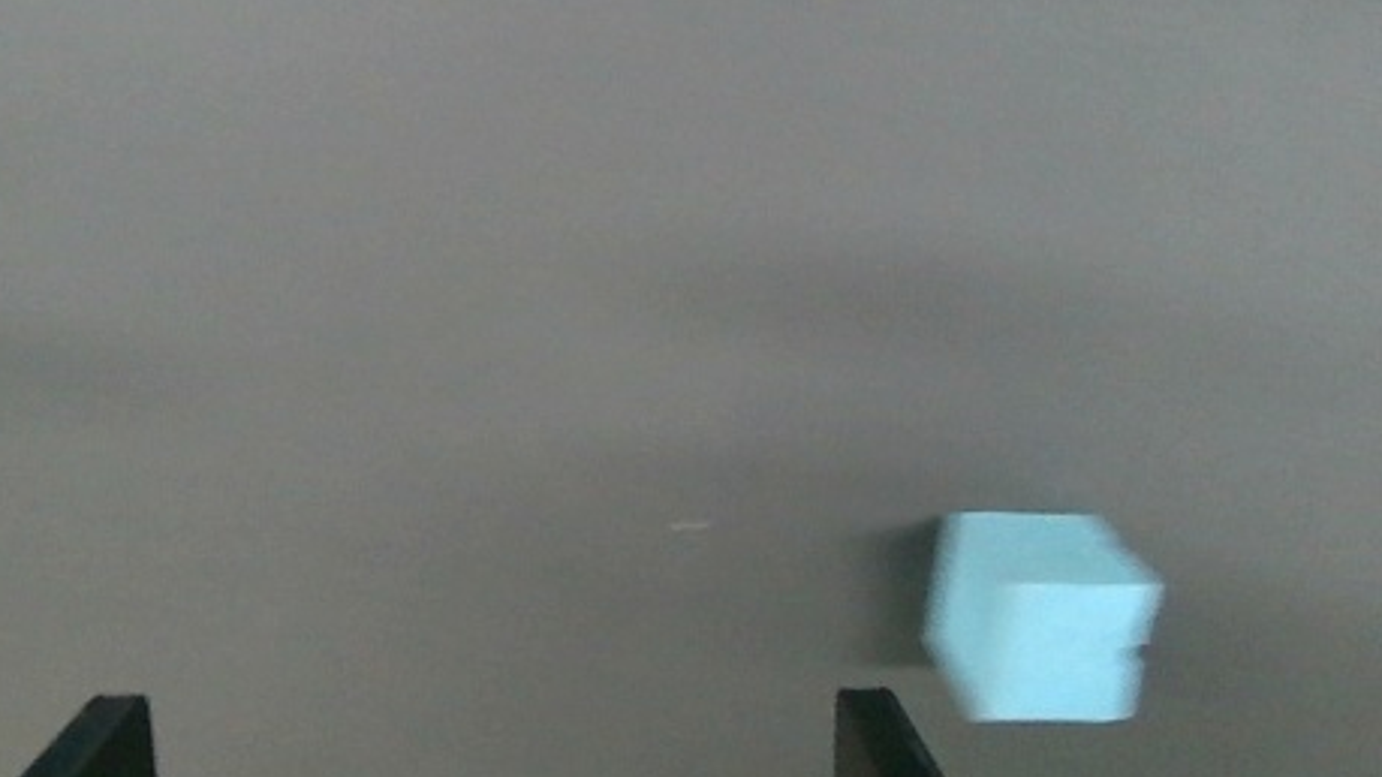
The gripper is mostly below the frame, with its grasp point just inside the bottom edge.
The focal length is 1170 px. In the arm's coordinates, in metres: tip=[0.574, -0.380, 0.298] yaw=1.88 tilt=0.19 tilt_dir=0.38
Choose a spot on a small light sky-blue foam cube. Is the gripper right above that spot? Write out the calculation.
Small light sky-blue foam cube: pixel (1040, 612)
Spot straight below the gripper: (534, 272)
Error right in the image ≈ 0.188 m
Error up in the image ≈ -0.121 m
Image right, in the arm's axes = (cos(yaw), sin(yaw)) = (cos(1.88), sin(1.88)) = (-0.304, 0.953)
Image up, in the arm's axes = (-sin(yaw), cos(yaw)) = (-0.953, -0.304)
Move = error right * image right + error up * image up = 0.188 * (-0.304, 0.953) + (-0.121) * (-0.953, -0.304) = (0.058, 0.216) m
Goal = tip + move = (0.574, -0.380) + (0.058, 0.216) = (0.632, -0.164) m
Distance to move = sqrt(0.058^2 + 0.216^2) = 0.224 m
Lined up (within 0.02 m)? 0.224 >= 0.02, so no
